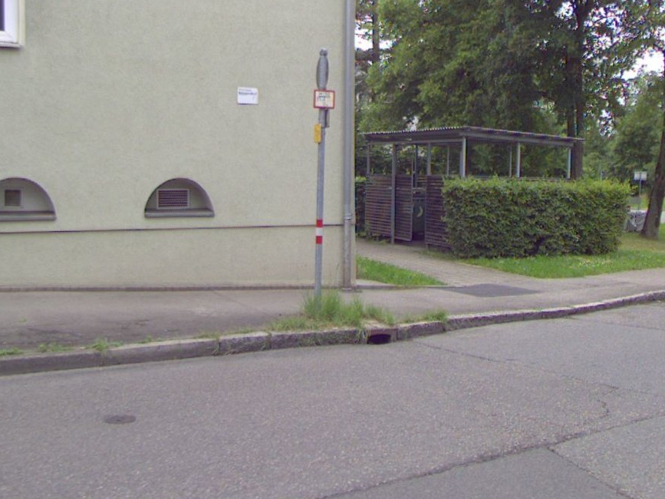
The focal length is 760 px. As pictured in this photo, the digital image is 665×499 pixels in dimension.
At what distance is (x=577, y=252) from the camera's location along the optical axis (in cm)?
1680

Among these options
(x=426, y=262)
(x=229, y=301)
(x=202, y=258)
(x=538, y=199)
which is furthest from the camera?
(x=538, y=199)

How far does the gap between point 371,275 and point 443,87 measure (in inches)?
849

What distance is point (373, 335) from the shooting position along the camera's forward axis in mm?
8982

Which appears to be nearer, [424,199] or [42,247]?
[42,247]

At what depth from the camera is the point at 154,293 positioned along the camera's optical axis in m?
9.17

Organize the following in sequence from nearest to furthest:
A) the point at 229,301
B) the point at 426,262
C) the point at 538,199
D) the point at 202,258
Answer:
1. the point at 229,301
2. the point at 202,258
3. the point at 426,262
4. the point at 538,199

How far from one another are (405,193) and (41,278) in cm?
1210

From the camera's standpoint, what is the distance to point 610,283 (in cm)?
1235

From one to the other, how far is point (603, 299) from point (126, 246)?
22.8ft

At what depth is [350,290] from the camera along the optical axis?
9086 mm

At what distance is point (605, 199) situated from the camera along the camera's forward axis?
60.7ft

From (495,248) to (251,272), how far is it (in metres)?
8.58

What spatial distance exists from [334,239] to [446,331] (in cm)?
283

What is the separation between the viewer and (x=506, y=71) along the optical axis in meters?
26.4

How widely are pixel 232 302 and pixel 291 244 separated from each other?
7.11 ft

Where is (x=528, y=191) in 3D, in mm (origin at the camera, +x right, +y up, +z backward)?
(4410, 1256, -17024)

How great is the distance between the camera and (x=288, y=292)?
9793 millimetres

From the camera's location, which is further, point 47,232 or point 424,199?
point 424,199

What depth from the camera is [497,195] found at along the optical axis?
54.7ft

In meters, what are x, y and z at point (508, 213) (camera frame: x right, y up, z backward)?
(3.91, 0.78, -16.88)

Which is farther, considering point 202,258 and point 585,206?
point 585,206

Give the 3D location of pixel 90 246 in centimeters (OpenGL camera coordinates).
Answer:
(-305, 4, -947)
